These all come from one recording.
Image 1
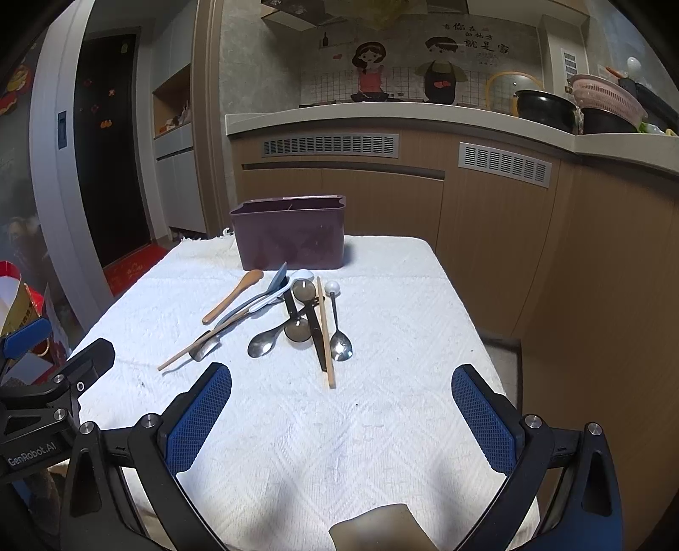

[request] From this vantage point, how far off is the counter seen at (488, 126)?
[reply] 54.6 centimetres
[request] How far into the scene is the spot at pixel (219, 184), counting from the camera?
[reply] 106.3 centimetres
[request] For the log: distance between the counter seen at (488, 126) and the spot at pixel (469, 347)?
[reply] 64.9 centimetres
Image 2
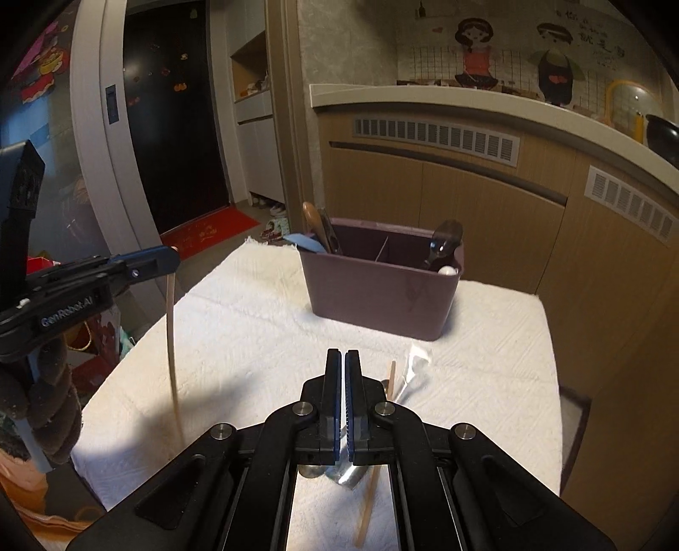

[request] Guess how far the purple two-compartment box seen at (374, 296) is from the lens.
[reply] 30.0 centimetres
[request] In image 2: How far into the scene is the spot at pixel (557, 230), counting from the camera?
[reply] 48.4 centimetres
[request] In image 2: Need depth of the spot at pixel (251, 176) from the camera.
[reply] 202.7 centimetres
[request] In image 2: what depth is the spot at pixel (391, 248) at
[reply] 33.6 centimetres
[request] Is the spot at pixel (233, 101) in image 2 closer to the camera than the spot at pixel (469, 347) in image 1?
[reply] nope
